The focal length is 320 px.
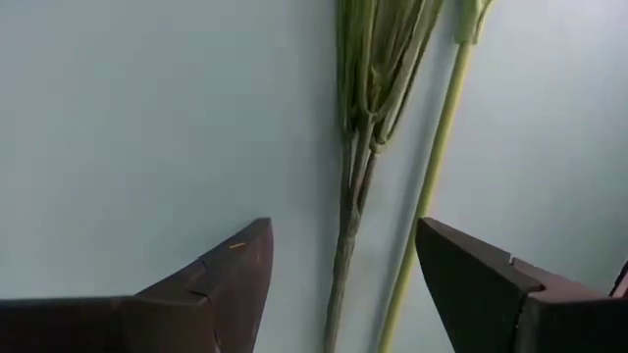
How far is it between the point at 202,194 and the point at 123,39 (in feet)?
0.18

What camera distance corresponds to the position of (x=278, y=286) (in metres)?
0.13

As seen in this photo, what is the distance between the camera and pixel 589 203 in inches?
6.07

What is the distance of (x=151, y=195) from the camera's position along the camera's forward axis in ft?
0.36

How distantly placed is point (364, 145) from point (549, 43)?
0.09m

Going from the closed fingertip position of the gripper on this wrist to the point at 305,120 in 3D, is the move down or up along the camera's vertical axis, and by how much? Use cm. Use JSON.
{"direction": "up", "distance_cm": 3.9}

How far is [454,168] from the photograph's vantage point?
0.428 ft

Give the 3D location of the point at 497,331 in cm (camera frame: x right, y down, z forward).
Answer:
(3.7, 3.2, 6.6)

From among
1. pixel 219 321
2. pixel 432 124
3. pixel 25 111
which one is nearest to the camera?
pixel 219 321

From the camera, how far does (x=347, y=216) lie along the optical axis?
0.12 meters

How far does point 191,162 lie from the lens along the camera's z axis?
0.11 meters

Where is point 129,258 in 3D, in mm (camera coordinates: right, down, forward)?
(-68, 29, 112)

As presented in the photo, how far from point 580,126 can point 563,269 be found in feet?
0.24

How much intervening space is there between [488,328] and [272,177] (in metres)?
0.08

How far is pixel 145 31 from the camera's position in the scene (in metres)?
0.10

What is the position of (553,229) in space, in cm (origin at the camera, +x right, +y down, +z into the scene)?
(11.3, 2.5, 15.3)

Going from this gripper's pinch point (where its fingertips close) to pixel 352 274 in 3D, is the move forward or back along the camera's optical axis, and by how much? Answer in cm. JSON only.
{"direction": "forward", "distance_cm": 2.8}

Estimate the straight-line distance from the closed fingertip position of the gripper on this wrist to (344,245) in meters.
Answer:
0.02

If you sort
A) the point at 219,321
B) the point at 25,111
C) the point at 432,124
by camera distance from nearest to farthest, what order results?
the point at 219,321, the point at 25,111, the point at 432,124

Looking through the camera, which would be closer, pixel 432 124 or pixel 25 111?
pixel 25 111

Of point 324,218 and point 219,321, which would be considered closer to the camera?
point 219,321

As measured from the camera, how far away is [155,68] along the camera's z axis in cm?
9.8

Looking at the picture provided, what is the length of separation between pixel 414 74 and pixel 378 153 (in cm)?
3.3

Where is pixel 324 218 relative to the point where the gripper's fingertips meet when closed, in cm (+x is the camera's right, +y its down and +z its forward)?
(-0.9, -0.2, 1.9)

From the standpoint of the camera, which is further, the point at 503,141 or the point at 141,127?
the point at 503,141

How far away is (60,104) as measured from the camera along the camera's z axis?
0.317 feet

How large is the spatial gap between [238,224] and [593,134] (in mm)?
161
